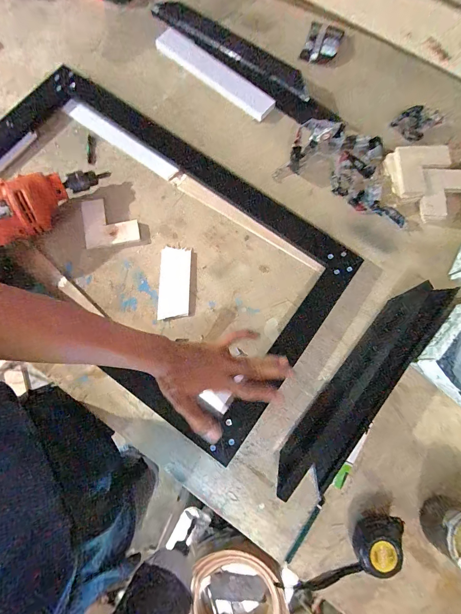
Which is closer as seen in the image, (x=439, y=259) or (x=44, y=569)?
(x=44, y=569)

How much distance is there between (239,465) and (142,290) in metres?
0.313

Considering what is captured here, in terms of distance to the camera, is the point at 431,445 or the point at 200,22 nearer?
the point at 431,445

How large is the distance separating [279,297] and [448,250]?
0.310 metres

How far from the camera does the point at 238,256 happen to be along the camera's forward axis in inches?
20.57

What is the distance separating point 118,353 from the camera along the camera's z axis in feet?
1.198

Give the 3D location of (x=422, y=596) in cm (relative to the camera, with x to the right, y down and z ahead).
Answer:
(25.9, 39.1, 40.7)

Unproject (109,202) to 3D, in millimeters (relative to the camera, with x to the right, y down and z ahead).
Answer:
(-214, -185, 532)

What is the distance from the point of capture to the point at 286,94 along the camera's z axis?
55.2 cm

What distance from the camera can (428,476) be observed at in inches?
17.76

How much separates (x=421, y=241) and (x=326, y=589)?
1.807 feet

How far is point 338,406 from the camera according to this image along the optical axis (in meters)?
0.447

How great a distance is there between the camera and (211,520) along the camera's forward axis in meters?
0.533

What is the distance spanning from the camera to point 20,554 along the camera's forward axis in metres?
0.299

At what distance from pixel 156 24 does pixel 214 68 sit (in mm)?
159

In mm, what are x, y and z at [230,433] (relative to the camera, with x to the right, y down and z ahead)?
(0, 183, 437)

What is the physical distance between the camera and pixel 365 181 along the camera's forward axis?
538 millimetres

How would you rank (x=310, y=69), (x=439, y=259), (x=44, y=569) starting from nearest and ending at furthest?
(x=44, y=569) → (x=439, y=259) → (x=310, y=69)

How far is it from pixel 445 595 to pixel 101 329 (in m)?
0.575

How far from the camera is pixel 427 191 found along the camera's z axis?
0.512m

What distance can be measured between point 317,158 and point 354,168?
71mm

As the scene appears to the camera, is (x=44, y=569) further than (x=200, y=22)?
No

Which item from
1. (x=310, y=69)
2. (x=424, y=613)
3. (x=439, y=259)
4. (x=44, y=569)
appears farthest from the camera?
(x=310, y=69)
